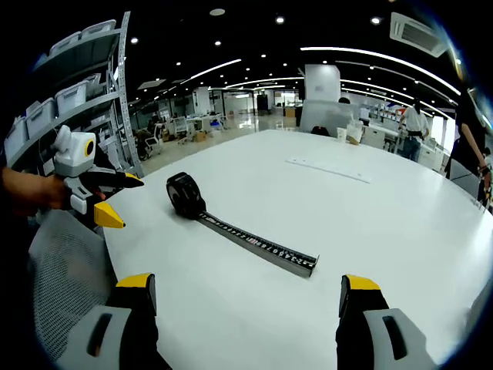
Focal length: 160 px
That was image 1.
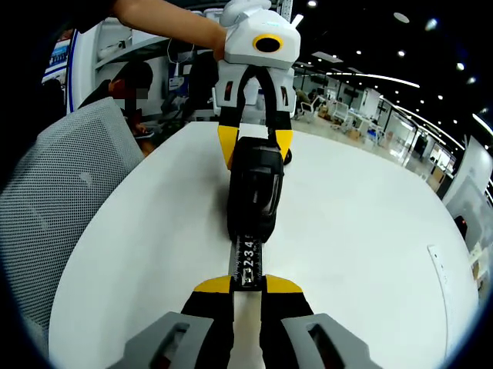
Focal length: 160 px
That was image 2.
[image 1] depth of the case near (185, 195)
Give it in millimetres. Approximately 293 millimeters.
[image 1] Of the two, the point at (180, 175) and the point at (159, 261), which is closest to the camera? The point at (159, 261).
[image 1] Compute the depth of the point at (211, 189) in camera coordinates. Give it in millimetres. Approximately 413 millimeters.
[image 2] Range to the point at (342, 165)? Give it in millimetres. Approximately 338 millimeters.
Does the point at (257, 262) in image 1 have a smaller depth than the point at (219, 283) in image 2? No.
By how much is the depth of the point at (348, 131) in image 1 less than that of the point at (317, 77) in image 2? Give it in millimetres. 3131 millimeters.
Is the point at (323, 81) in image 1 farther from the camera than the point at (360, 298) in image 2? Yes.
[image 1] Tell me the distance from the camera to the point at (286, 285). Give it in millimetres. Approximately 183 millimeters.
